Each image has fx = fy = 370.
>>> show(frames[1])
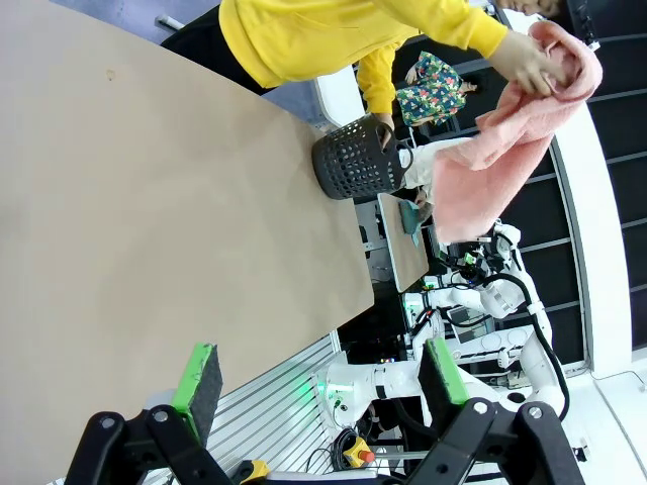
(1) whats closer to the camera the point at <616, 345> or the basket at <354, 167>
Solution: Between the point at <616, 345> and the basket at <354, 167>, the one more in the foreground is the basket at <354, 167>.
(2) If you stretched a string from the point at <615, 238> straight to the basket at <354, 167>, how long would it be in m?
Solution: From the point at <615, 238> to the basket at <354, 167> it is 3.85 m.
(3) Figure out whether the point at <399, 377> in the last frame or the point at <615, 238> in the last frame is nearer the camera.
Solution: Comparing the point at <615, 238> in the last frame and the point at <399, 377> in the last frame, the smaller distance from the camera belongs to the point at <399, 377> in the last frame.
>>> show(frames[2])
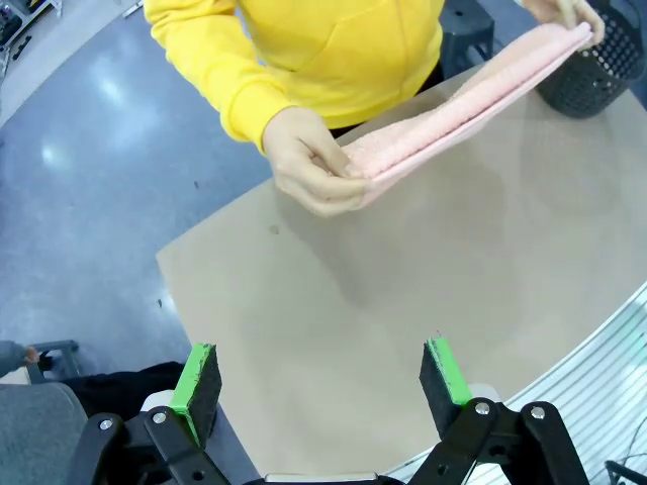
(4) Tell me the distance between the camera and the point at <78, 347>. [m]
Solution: The z-distance from the camera to the point at <78, 347> is 1.71 m.
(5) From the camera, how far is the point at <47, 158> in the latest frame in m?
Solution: Along the camera's viewing axis, the point at <47, 158> in the latest frame is 2.08 m out.
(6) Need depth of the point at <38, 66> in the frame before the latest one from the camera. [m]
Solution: The point at <38, 66> in the frame before the latest one has a depth from the camera of 0.32 m.
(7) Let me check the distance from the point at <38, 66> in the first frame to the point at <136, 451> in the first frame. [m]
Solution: The direct distance between the point at <38, 66> in the first frame and the point at <136, 451> in the first frame works out to 0.47 m.
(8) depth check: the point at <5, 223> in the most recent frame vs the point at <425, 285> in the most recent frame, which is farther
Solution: For the point at <5, 223> in the most recent frame versus the point at <425, 285> in the most recent frame, the deeper object is the point at <5, 223> in the most recent frame.
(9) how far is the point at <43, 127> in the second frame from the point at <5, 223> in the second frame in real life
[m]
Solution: The 3D distance between the point at <5, 223> in the second frame and the point at <43, 127> in the second frame comes to 0.80 m.
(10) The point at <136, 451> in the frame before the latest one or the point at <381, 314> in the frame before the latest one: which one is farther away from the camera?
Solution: Of the point at <136, 451> in the frame before the latest one and the point at <381, 314> in the frame before the latest one, the one with the larger depth is the point at <381, 314> in the frame before the latest one.
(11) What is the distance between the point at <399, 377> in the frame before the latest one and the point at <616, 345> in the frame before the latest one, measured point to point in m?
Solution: Between the point at <399, 377> in the frame before the latest one and the point at <616, 345> in the frame before the latest one, the distance is 3.85 m.
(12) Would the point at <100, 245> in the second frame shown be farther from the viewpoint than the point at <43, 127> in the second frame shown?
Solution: No.
